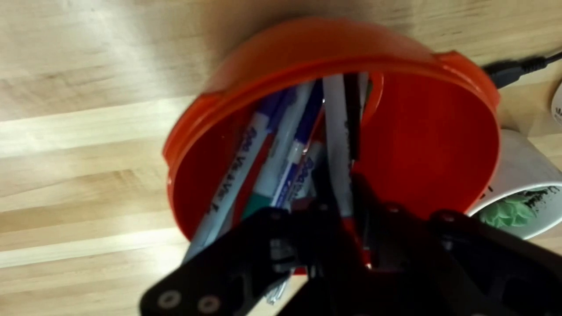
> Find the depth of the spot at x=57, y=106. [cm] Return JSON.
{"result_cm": 18.1}
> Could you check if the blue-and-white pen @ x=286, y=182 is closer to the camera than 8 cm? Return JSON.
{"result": false}
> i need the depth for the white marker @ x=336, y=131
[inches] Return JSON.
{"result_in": 5.8}
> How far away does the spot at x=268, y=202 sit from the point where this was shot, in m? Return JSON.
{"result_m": 0.145}
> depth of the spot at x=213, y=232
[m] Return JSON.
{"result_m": 0.139}
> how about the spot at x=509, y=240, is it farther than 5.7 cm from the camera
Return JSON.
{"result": true}
